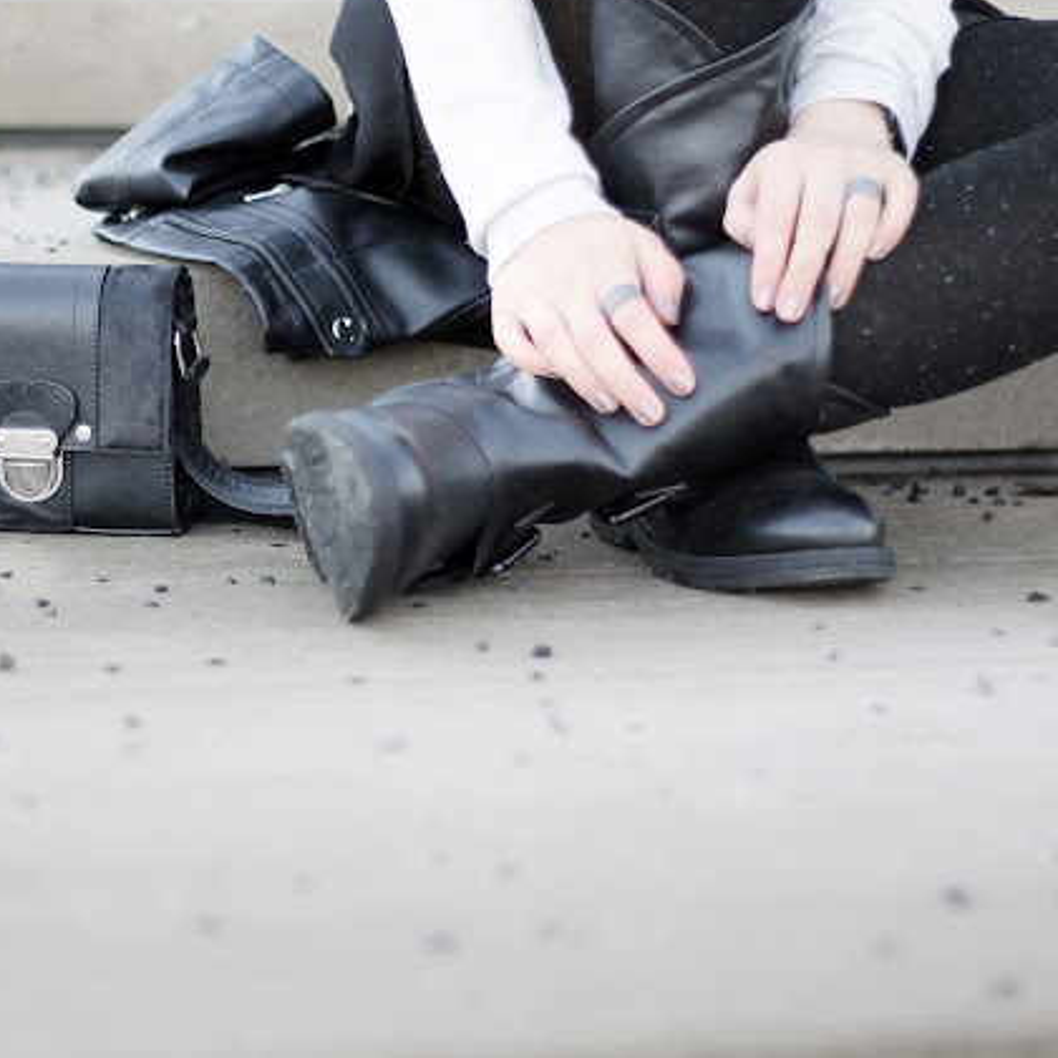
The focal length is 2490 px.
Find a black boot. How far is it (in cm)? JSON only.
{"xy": [545, 449], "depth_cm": 148.7}
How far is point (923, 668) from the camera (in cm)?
142.4
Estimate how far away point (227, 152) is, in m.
1.817
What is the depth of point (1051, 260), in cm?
153.3
